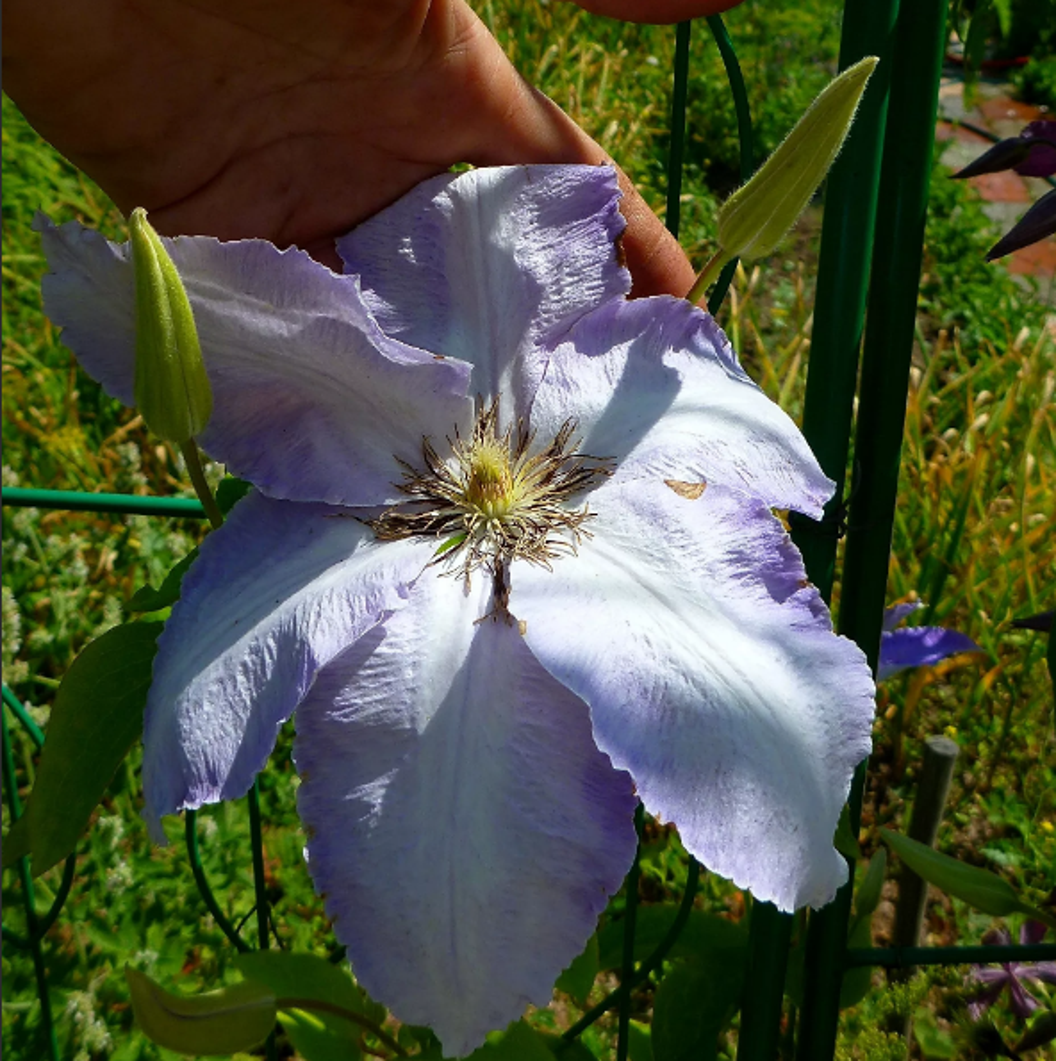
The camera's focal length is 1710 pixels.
### Could you estimate how far the petal with ruffled edge located at (455, 814) is from the camera? Reply in plain English.
The petal with ruffled edge located at (455, 814) sits about 33.8cm away.

### Is the spot at (268, 207) more distant from the camera than 20cm? (Y/N)
Y

### which of the clematis flower located at (489, 580) and the spot at (858, 414) does the camera see from farther away
Reply in plain English.
I'd go with the spot at (858, 414).

